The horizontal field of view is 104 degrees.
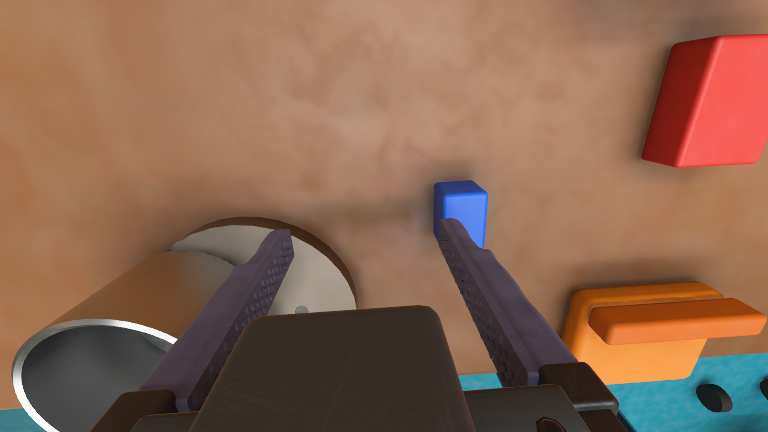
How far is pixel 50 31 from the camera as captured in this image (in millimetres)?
163

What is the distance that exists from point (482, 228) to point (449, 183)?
0.04 meters

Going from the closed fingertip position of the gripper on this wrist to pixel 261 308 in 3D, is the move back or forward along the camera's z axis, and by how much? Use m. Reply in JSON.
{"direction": "back", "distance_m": 0.050}

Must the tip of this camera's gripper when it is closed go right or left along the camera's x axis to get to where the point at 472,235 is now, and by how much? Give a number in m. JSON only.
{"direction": "right", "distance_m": 0.065}

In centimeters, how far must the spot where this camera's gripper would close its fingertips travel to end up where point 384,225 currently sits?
4.9

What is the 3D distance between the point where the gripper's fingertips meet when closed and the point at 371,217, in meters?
0.05

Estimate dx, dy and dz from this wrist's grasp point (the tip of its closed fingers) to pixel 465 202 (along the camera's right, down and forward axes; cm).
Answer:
(5.8, -2.0, 1.2)

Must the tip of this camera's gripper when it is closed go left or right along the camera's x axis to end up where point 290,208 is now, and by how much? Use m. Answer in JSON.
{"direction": "left", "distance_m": 0.054}

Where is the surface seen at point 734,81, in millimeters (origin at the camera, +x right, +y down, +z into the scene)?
(190, -73, 164)

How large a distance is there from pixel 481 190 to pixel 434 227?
44mm

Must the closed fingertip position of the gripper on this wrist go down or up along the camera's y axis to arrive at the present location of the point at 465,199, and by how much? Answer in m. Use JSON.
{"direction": "up", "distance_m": 0.022}

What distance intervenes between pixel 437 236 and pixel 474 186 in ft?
0.13

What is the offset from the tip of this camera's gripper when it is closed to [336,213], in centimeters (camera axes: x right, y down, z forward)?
(-2.3, -1.4, 4.3)

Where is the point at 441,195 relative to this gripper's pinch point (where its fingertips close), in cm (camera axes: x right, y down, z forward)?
(4.5, -2.4, 1.5)

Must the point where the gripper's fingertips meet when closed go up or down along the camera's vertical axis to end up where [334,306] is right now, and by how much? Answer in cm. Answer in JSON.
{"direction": "down", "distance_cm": 5.4}

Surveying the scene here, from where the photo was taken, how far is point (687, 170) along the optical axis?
21.2cm

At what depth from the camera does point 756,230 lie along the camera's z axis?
9.19 inches

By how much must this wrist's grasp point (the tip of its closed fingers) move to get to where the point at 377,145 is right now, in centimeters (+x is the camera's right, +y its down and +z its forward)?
(0.6, -5.7, 2.7)

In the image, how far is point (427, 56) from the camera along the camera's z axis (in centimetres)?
17.7

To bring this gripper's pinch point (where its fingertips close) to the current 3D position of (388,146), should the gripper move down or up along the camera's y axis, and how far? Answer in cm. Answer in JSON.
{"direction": "up", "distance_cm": 5.7}
